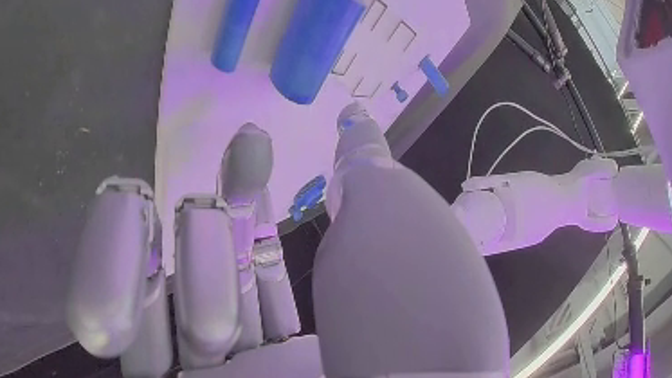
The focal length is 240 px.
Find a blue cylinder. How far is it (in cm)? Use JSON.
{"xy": [328, 9], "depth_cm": 10.3}
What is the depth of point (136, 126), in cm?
11.8
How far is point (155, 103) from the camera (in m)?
0.116
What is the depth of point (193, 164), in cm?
16.8
